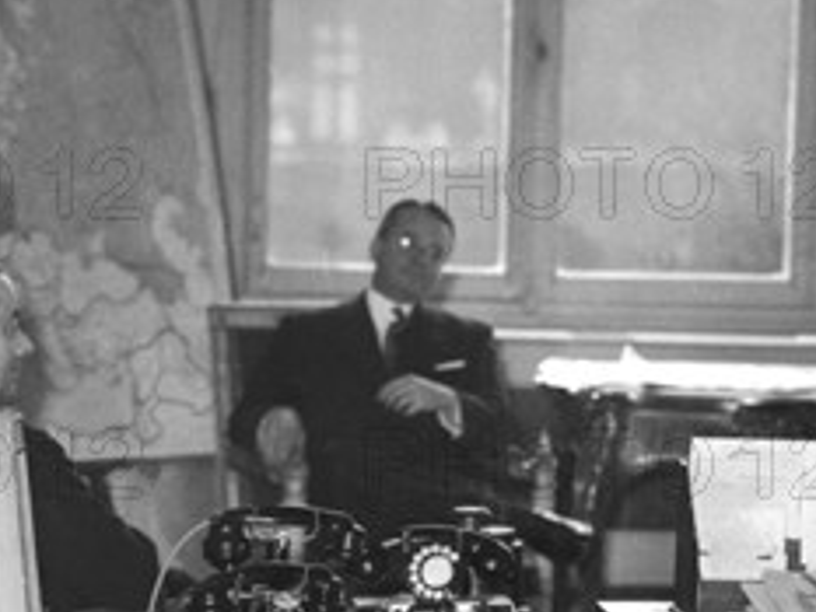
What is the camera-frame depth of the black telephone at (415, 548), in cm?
473.4
